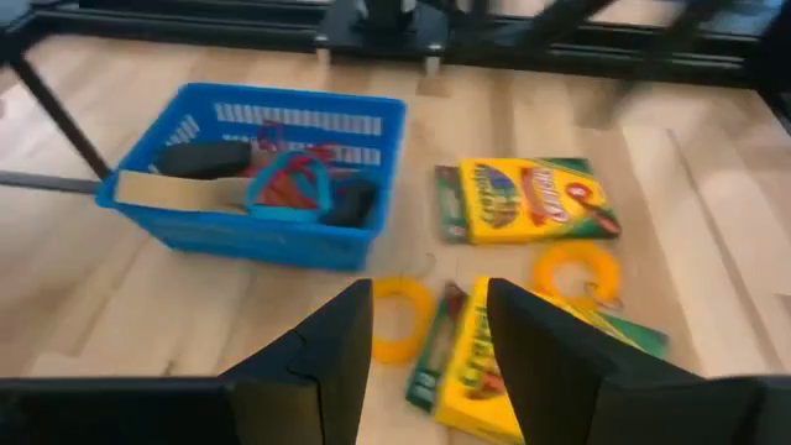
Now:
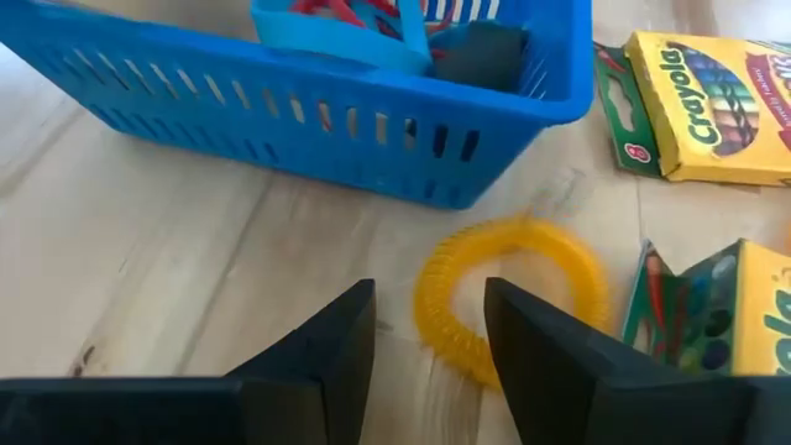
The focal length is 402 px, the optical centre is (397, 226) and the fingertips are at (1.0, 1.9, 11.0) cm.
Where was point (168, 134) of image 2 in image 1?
[202, 248]
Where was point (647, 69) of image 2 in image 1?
[464, 182]
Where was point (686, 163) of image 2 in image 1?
[477, 235]
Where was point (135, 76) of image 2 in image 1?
[188, 228]
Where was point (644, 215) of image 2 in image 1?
[459, 266]
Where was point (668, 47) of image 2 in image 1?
[477, 167]
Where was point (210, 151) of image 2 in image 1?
[224, 254]
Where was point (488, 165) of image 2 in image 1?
[357, 253]
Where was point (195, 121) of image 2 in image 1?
[218, 243]
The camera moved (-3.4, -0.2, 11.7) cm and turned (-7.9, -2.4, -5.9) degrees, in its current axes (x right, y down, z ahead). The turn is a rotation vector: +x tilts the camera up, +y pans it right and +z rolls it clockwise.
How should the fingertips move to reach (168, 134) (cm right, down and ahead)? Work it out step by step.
Same point in image 1: (202, 248)
Lens distortion: small
Corrected for the turn = (202, 248) rotated by (7.9, 2.4, 5.9) degrees = (223, 174)
Disparity in x = 223 − 168 = 55 px
Pixels from centre = 223 − 397 = -174 px
Depth = (focal length × move right − pixels from centre × move ahead) / disparity = (402 × (-3.4) − (-174) × 11.7) / 55 = (-1366.8 − (-2035.8)) / 55 = 669 / 55 = 12.2 cm
Right of the camera = (x − centre x) × depth / focal length = (168 − 397) × 12.2 / 402 = -6.9 cm
Down from the camera = (y − centre y) × depth / focal length = (134 − 226) × 12.2 / 402 = -2.8 cm
Offset = (right, down, depth) − fingertips = (-6.9, -2.8, 12.2) − (1.0, 1.9, 11.0) = (-7.9, -4.7, 1.2) cm
Between the fingers? no
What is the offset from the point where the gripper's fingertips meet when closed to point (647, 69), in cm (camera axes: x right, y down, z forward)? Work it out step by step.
Same point in image 1: (464, 182)
Lens distortion: small
Corrected for the turn = (464, 182) rotated by (7.9, 2.4, 5.9) degrees = (490, 132)
Disparity in x = 490 − 647 = -157 px
Pixels from centre = 490 − 397 = 93 px
Depth = (focal length × move right − pixels from centre × move ahead) / disparity = (402 × (-3.4) − 93 × 11.7) / (-157) = (-1366.8 − 1088.1) / (-157) = -2454.9 / (-157) = 15.6 cm
Right of the camera ≈ 9.8 cm
Down from the camera ≈ -6.2 cm
Offset = (right, down, depth) − fingertips = (9.8, -6.2, 15.6) − (1.0, 1.9, 11.0) = (8.8, -8.1, 4.6) cm
Between the fingers? no
